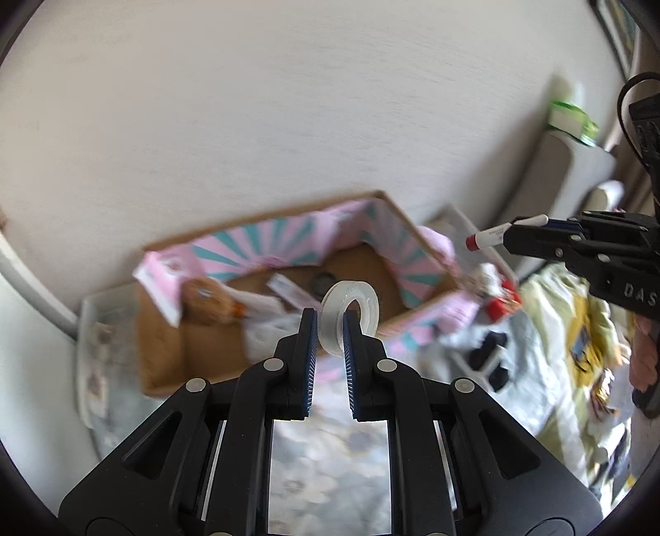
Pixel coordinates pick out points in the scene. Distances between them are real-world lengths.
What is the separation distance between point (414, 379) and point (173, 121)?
0.27 metres

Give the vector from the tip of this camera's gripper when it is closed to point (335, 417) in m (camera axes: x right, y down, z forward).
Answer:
(0.008, 0.141, 0.117)

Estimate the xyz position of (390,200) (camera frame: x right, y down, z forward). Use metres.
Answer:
(0.079, -0.078, 0.313)

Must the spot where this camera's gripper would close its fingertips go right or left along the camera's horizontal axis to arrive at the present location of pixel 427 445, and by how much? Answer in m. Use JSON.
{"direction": "right", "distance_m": 0.023}

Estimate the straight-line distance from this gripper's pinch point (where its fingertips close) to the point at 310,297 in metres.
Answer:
0.19

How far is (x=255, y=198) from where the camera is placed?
0.29 metres

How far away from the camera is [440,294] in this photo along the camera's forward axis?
0.844 ft

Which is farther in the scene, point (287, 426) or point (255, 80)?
point (287, 426)

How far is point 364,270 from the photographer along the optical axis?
1.194 feet

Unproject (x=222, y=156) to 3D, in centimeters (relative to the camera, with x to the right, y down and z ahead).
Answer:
(-11.1, -10.9, 23.5)

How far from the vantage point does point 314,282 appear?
0.33 metres

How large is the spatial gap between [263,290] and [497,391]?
13.54 inches

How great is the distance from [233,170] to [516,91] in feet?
1.49

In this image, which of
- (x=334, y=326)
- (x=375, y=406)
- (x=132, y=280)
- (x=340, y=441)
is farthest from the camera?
(x=132, y=280)

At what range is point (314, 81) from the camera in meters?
0.21

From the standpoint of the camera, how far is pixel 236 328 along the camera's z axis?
0.30 metres

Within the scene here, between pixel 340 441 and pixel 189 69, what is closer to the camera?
pixel 189 69

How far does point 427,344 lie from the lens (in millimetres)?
303

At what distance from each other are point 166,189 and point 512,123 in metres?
0.55

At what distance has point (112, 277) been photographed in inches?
10.76

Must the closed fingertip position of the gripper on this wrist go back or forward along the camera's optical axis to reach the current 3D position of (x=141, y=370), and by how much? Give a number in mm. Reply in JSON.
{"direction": "forward", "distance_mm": 44}

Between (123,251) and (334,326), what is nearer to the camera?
(334,326)

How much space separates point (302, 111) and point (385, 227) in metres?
0.18

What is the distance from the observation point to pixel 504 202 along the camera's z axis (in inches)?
20.02

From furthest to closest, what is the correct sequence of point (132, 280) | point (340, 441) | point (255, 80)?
point (132, 280)
point (340, 441)
point (255, 80)

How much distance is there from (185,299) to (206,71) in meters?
0.27

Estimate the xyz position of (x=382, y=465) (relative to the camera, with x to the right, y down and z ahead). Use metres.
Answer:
(0.060, 0.227, 0.210)
